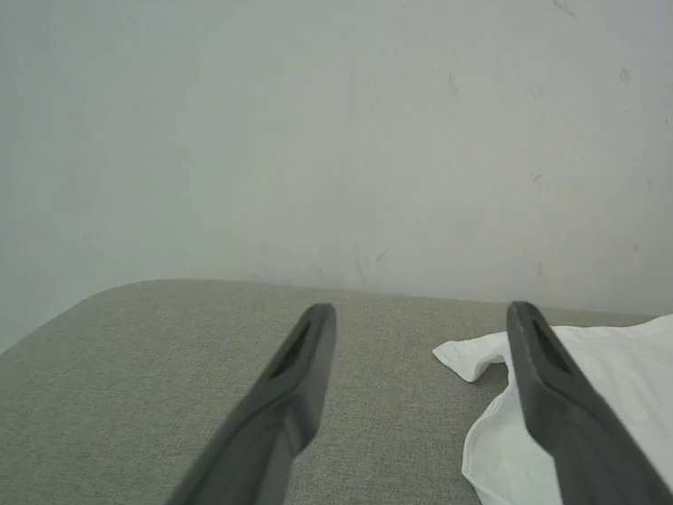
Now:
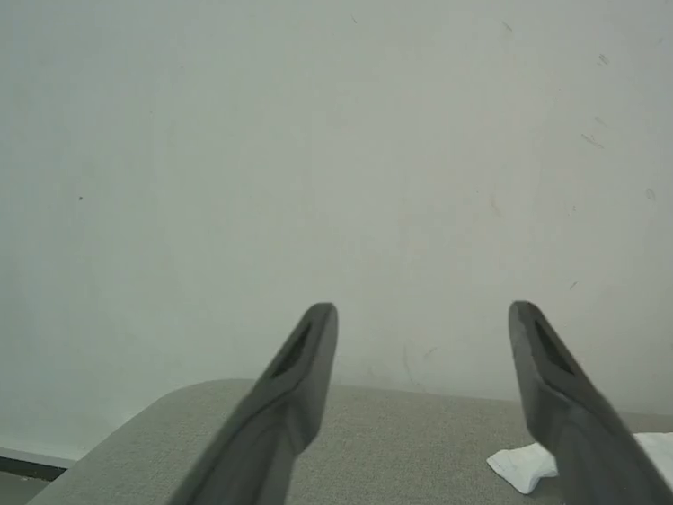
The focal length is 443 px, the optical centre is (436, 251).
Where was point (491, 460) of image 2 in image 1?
[437, 351]
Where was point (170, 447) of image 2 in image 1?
[84, 342]
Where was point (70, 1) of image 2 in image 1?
out of view
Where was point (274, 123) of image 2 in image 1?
out of view
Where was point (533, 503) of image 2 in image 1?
[477, 391]
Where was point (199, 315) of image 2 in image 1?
[129, 213]
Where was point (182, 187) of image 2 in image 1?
[92, 62]
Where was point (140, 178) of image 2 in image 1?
[42, 51]
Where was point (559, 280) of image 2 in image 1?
[521, 175]
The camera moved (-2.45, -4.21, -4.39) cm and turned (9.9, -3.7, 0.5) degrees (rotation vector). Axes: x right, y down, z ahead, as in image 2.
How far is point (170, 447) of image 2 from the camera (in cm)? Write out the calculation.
Same point in image 1: (84, 342)
Lens distortion: too large to triangulate
Depth: about 42.7 cm
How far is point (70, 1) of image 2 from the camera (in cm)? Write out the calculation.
Same point in image 1: out of view, so can't triangulate
Depth: about 57.6 cm
